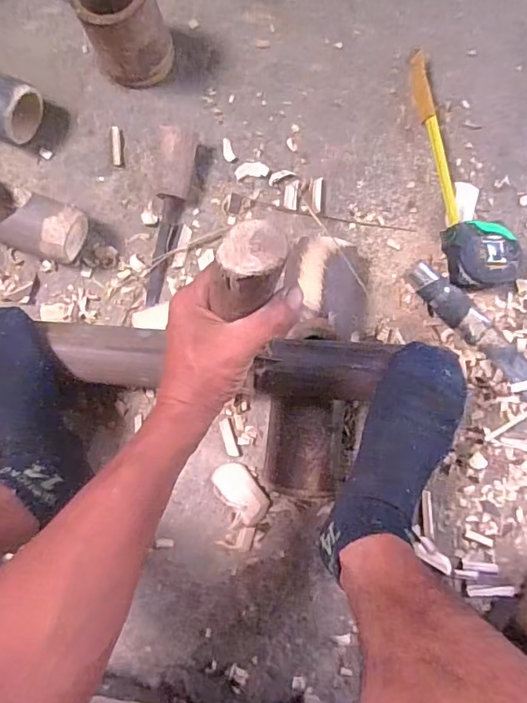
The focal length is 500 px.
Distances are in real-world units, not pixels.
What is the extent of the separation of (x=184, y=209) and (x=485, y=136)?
0.39 m

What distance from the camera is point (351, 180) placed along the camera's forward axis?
2.011 ft

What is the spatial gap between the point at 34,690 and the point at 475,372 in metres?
0.52

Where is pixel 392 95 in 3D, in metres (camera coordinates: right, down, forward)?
(0.163, -0.325, 0.627)

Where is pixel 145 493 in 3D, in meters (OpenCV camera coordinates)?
(-0.079, 0.095, 0.339)

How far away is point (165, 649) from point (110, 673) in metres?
0.07

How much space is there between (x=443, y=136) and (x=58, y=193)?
48.1cm

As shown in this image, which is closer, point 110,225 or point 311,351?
point 311,351

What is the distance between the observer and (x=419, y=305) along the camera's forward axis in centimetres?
60.5

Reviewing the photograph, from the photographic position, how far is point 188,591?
0.57 meters

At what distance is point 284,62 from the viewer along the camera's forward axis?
619 millimetres

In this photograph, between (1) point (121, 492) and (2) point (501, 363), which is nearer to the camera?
(1) point (121, 492)

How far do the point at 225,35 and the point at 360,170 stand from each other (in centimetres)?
24.3

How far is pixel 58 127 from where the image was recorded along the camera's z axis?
589 millimetres

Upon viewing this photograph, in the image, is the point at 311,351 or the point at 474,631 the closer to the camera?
the point at 474,631

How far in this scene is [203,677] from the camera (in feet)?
1.81

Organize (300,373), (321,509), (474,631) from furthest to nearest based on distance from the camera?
(321,509) → (300,373) → (474,631)

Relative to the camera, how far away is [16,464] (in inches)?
17.89

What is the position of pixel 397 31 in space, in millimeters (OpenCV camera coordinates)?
(173, -412, 635)

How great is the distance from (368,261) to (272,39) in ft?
1.01

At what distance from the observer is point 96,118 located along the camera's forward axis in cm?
59.9

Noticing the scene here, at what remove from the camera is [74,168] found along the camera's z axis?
1.943 feet

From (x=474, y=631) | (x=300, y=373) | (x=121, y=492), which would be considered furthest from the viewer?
(x=300, y=373)
